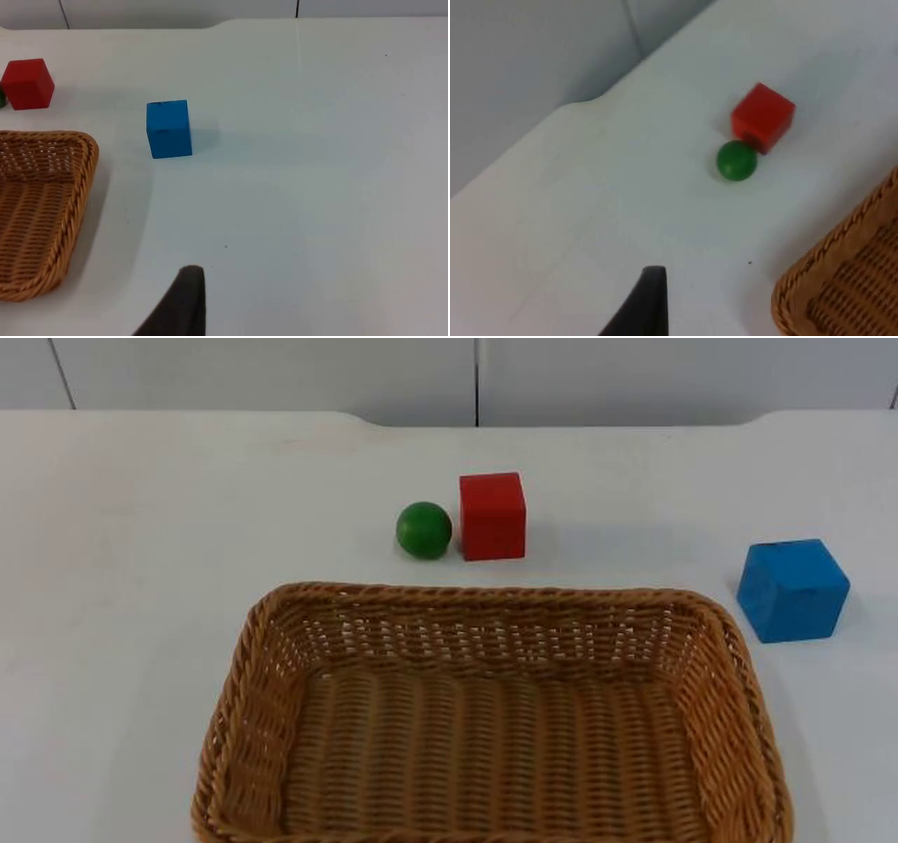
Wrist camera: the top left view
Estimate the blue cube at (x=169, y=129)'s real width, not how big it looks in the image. Close to 5.1 centimetres.
